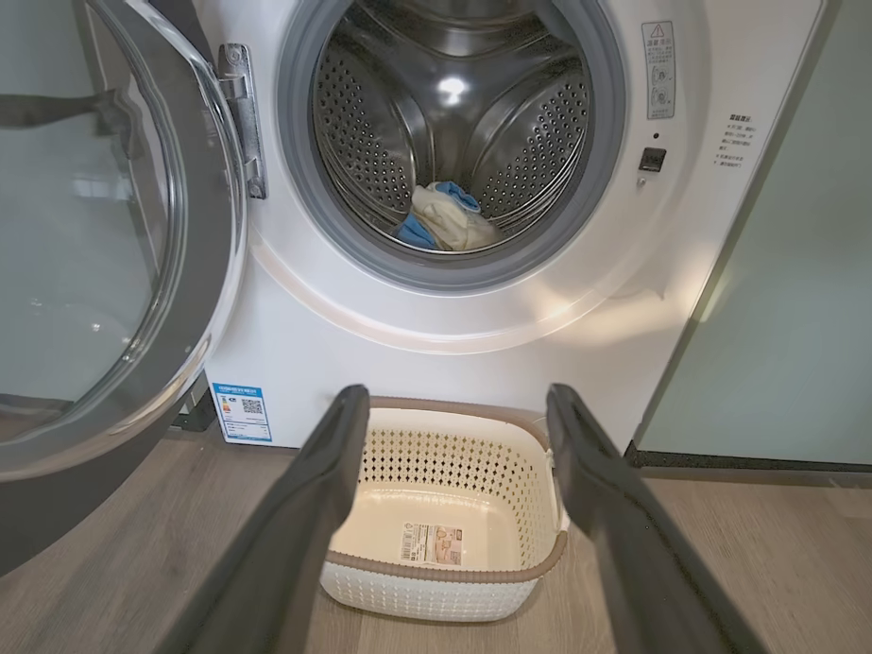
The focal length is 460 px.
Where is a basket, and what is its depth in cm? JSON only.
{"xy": [454, 504], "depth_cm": 65.8}
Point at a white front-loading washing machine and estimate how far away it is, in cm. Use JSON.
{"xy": [609, 215], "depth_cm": 48.1}
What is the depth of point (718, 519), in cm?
68.4
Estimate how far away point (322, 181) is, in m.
0.47
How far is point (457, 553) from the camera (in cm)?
59.5
